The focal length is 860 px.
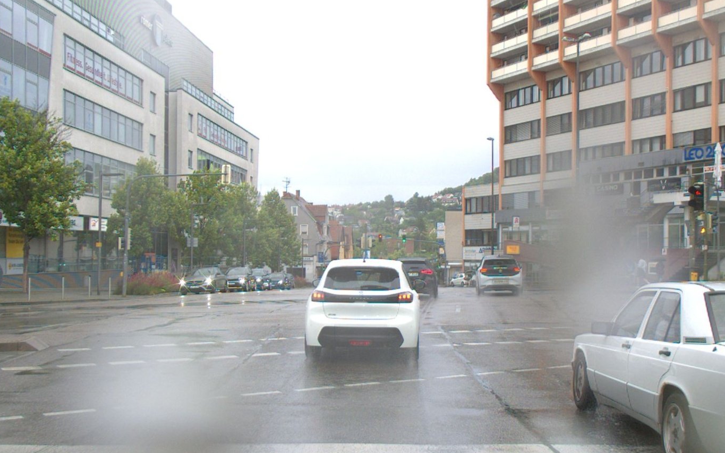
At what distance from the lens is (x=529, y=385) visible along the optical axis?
10.4 meters

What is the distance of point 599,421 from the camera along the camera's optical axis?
317 inches

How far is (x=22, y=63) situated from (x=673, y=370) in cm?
5056

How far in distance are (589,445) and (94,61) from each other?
60.9 m

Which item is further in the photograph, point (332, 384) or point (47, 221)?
point (47, 221)

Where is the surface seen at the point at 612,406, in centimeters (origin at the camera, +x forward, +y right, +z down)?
(817, 240, 164)

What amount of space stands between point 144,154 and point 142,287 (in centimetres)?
2808

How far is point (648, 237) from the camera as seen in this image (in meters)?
71.1

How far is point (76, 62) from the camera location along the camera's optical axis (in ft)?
195

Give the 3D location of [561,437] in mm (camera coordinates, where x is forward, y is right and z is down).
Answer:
(7217, 1681, 1705)

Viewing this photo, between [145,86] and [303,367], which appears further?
[145,86]

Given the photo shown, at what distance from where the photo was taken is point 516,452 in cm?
679

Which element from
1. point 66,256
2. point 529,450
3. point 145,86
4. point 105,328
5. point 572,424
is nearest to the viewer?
point 529,450

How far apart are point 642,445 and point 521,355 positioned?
6135 millimetres

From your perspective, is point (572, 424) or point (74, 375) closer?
point (572, 424)

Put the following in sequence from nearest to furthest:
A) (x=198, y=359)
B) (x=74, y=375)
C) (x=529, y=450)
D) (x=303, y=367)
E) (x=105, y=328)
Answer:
(x=529, y=450) < (x=74, y=375) < (x=303, y=367) < (x=198, y=359) < (x=105, y=328)

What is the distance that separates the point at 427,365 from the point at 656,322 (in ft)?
16.6

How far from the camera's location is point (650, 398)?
266 inches

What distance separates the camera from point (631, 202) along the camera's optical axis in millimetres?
72019

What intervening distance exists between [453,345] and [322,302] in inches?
134

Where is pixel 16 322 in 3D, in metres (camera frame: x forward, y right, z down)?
(19.68, -7.97, 2.10)

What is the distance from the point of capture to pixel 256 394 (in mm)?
9414

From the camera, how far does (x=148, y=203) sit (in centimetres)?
6083
